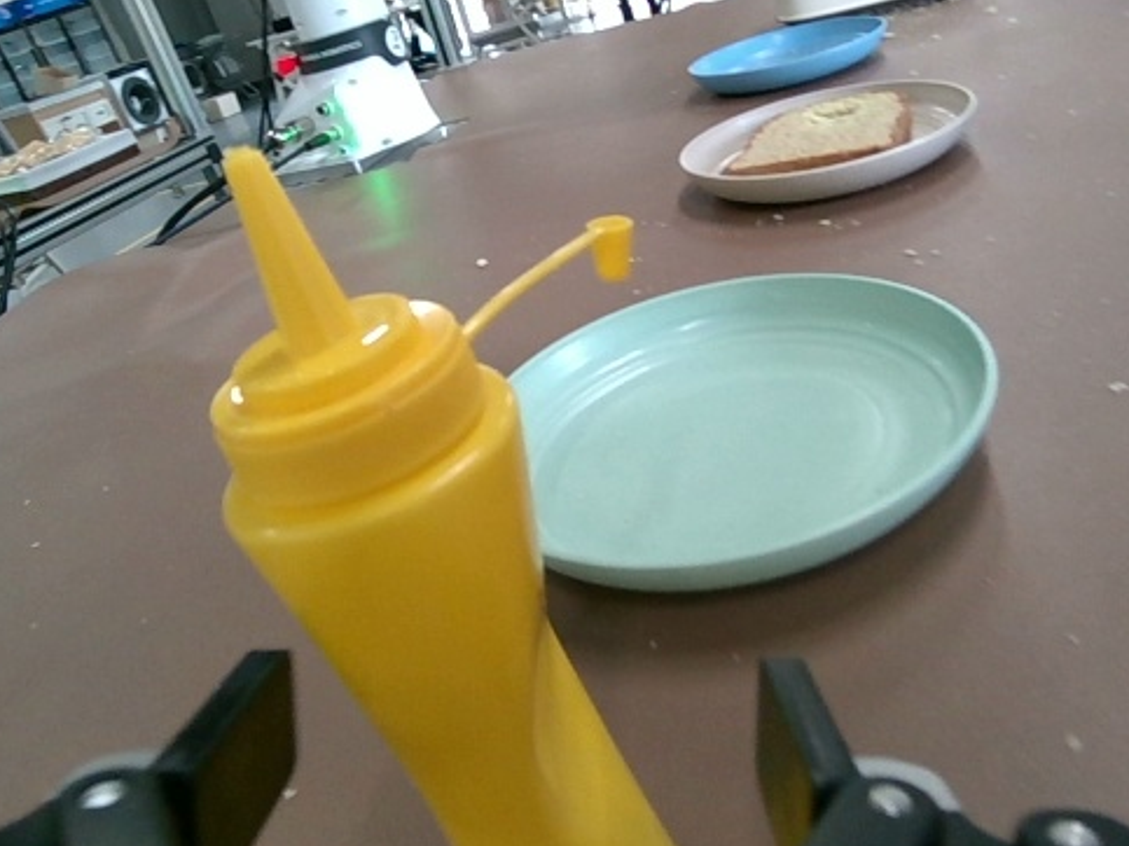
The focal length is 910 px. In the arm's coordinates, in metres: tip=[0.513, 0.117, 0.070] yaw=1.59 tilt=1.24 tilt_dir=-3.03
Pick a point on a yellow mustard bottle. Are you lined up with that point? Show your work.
Yellow mustard bottle: pixel (421, 585)
Spot straight below the gripper: (532, 683)
Error right in the picture ≈ -0.001 m
Error up in the picture ≈ -0.021 m, after correcting for the viewing angle (in raw pixels, the point is above the landing spot)
Picture right, in the arm's axes = (cos(yaw), sin(yaw)) = (cos(1.59), sin(1.59)) = (-0.019, 1.000)
Picture up, in the arm's axes = (-sin(yaw), cos(yaw)) = (-1.000, -0.019)
Move = error right × picture right + error up × picture up = -0.001 × (-0.019, 1.000) + (-0.021) × (-1.000, -0.019) = (0.021, -0.001) m
New position = tip + move = (0.513, 0.117) + (0.021, -0.001) = (0.534, 0.116) m
Length of the move = √(0.021² + (-0.001)²) = 0.021 m
Lined up (within 0.02 m)? 0.021 ≥ 0.02, so no
